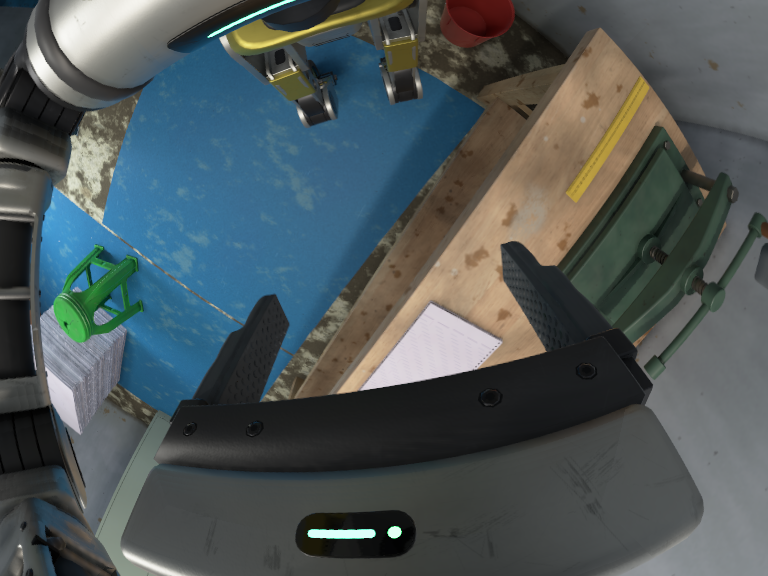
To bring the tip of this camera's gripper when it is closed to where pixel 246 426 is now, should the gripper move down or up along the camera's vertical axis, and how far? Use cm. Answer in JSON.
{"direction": "down", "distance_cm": 3.2}

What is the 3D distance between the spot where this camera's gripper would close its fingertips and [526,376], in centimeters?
10.0

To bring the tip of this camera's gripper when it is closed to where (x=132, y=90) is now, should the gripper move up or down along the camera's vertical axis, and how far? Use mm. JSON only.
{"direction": "up", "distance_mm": 139}

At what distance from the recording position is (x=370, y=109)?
1.17 metres

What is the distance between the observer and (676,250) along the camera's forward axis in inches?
15.94

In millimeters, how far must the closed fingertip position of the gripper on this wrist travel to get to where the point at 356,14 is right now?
416

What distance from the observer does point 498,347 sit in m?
0.69

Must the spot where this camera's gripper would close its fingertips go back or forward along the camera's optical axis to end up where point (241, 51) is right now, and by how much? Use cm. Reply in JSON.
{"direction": "forward", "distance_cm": 20.3}

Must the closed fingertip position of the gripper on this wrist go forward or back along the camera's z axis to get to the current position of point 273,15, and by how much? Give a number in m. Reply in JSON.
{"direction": "forward", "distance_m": 0.055}

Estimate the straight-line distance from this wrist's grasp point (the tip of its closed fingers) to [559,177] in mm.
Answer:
511

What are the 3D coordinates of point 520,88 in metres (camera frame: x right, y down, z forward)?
(0.380, -0.555, 0.717)

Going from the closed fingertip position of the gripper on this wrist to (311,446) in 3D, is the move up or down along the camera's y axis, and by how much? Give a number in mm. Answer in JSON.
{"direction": "down", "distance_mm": 31}

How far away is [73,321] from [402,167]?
6.078 feet

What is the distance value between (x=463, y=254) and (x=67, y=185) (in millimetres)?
2302

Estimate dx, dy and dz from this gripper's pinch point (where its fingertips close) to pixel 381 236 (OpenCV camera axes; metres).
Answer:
(-0.013, -0.234, 1.294)

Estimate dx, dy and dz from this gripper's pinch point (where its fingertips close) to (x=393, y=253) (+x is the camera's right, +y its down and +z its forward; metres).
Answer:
(0.034, -0.131, 1.069)

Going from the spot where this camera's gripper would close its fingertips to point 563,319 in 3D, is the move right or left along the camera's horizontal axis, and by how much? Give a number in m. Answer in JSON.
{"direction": "right", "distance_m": 0.052}

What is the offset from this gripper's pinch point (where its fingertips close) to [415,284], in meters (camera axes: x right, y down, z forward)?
(0.060, -0.006, 0.480)

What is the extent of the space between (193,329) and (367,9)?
1.93 meters

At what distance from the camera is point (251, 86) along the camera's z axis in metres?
1.10
